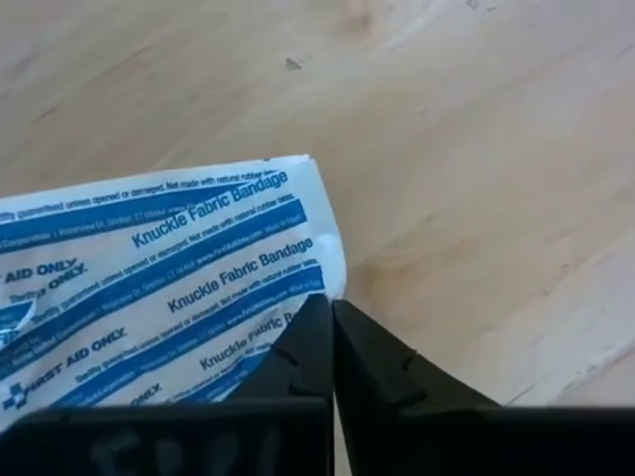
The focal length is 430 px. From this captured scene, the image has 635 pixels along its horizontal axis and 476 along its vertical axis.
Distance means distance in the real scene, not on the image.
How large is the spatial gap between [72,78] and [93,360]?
6.1 cm

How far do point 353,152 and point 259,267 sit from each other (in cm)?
3.6

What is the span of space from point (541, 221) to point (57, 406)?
0.447 ft

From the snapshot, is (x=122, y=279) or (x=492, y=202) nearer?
(x=122, y=279)

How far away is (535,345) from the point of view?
0.461 ft

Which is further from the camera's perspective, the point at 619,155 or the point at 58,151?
the point at 619,155

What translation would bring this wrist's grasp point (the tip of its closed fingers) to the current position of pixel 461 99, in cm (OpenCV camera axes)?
(3.2, -5.6, 0.1)

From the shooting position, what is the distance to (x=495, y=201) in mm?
122

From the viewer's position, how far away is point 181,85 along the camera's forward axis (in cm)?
9.0

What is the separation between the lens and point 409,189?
11.3 centimetres

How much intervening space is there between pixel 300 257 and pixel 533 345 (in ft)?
0.285

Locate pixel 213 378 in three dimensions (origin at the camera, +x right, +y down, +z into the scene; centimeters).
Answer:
(-2.6, 3.5, 10.3)

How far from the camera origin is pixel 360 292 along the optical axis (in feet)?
0.382

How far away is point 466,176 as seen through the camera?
0.117m

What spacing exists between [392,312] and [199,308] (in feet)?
0.176

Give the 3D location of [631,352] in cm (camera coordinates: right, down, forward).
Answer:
(11.1, 4.1, 15.5)

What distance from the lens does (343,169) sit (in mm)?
106

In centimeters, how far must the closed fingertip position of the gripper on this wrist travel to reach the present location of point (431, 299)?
3.2

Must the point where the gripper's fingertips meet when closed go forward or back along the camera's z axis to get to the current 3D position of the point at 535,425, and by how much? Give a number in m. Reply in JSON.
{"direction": "back", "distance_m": 0.073}

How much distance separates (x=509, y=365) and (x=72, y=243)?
131mm

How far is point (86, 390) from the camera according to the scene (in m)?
0.094

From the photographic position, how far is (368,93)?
10.3 cm

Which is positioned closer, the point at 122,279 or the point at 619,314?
the point at 122,279

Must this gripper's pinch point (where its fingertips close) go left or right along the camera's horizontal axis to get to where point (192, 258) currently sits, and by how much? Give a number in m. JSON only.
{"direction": "left", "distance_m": 0.033}

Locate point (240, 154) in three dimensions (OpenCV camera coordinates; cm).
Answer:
(-1.8, -1.9, 9.8)
